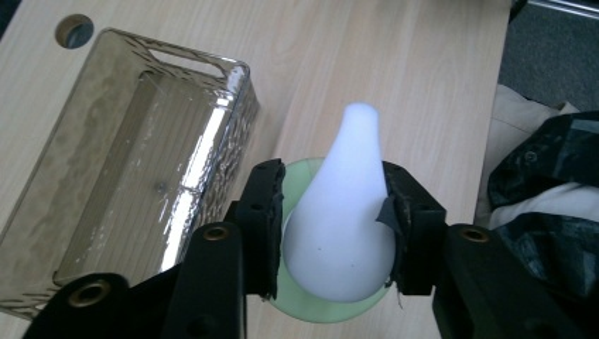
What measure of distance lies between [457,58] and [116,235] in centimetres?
44.0

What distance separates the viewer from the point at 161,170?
0.344 meters

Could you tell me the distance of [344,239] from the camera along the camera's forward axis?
8.7 cm

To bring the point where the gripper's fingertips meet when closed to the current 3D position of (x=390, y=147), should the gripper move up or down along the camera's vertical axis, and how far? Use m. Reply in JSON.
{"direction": "up", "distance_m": 0.032}

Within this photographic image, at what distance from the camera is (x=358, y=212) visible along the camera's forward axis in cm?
8.9

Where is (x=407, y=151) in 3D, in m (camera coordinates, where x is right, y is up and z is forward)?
(0.121, 0.020, 0.344)

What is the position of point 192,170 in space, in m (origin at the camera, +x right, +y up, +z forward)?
(-0.120, 0.000, 0.344)

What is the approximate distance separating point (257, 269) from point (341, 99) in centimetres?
30.4

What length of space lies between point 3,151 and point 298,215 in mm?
433

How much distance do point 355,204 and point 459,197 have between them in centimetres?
29.2

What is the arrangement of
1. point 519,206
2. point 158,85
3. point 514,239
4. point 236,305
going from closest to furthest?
point 236,305 → point 514,239 → point 519,206 → point 158,85

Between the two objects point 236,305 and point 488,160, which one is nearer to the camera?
point 236,305

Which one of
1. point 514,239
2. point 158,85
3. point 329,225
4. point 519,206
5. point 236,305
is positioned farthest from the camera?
point 158,85

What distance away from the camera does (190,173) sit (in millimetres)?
343

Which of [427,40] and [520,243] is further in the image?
[427,40]

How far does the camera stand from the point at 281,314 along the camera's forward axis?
31.2 cm

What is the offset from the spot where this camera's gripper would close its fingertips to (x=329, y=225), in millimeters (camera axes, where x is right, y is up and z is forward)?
(-1, -9, -25)

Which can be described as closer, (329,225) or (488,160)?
(329,225)

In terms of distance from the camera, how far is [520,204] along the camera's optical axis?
0.334 meters

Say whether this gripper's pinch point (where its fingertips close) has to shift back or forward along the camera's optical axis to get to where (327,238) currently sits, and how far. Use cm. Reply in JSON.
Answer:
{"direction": "back", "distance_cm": 2.6}

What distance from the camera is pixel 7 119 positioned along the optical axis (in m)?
0.363

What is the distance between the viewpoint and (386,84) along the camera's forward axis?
361mm

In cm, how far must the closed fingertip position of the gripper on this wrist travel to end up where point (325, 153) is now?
23.4

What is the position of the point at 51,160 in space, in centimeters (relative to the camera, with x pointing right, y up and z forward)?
(-22.9, 0.9, 28.0)

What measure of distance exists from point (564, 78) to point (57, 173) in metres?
1.400

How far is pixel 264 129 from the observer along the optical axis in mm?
352
